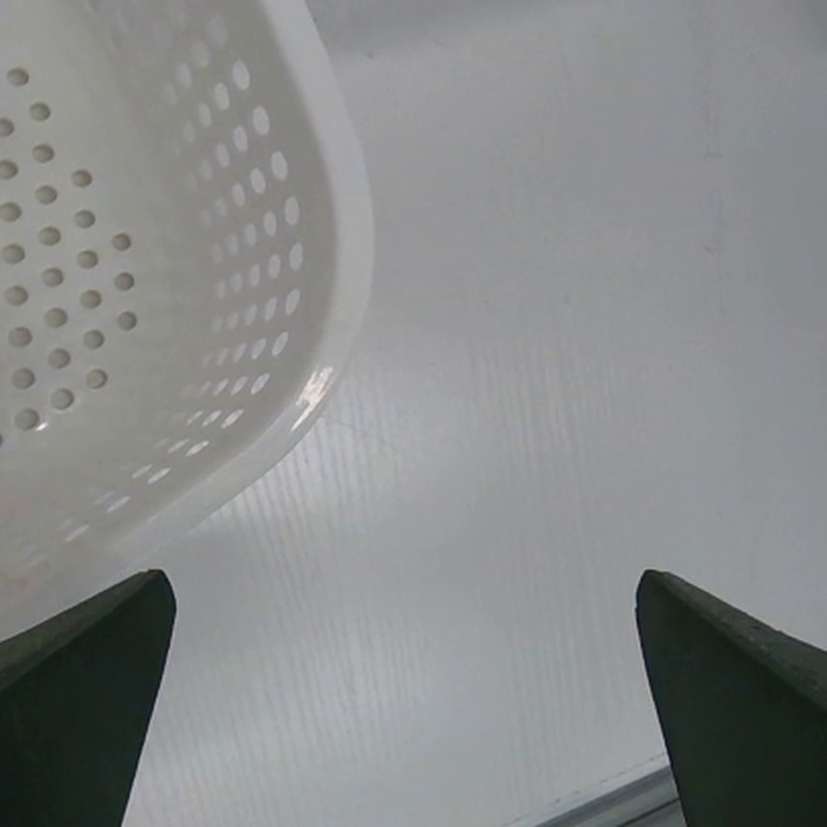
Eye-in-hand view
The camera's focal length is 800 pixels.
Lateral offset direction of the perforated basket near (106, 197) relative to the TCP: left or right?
Left.
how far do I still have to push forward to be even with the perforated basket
0.147 metres.
